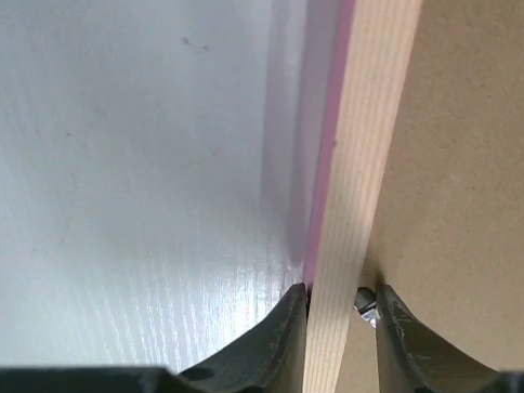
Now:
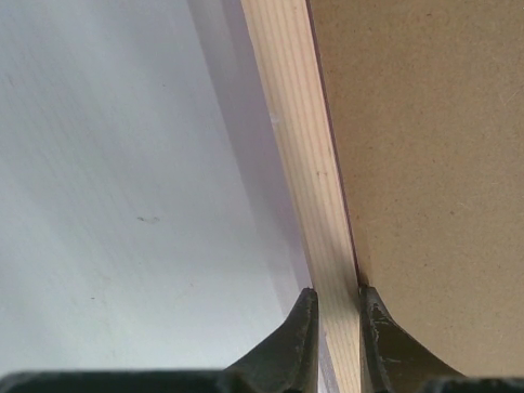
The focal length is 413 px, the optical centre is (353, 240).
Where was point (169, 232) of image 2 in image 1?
[214, 72]
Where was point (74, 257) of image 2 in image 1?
[62, 64]
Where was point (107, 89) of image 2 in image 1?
out of view
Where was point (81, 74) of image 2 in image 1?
out of view
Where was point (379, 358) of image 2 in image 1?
on the gripper
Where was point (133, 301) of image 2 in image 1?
[126, 155]
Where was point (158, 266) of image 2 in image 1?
[180, 116]
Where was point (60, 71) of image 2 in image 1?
out of view
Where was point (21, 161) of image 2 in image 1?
out of view
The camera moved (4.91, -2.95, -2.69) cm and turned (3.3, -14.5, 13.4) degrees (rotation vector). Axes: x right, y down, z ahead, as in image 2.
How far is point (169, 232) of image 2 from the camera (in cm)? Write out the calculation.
Same point in image 1: (214, 72)
Lens distortion: small
Corrected for the turn = (214, 72) rotated by (-3.3, 14.5, -13.4) degrees = (295, 130)
Shift in x = 295 − 169 = 126 px
Pixels from centre = 295 − 353 = -58 px
Depth = (focal length × move right − pixels from centre × move ahead) / shift = (413 × 4.91 − (-58) × (-2.69)) / 126 = (2027.83 − 156.02) / 126 = 1871.81 / 126 = 14.9 cm
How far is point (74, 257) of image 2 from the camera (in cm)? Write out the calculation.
Same point in image 1: (62, 64)
Lens distortion: too large to triangulate
Estimated depth ≈ 14.9 cm
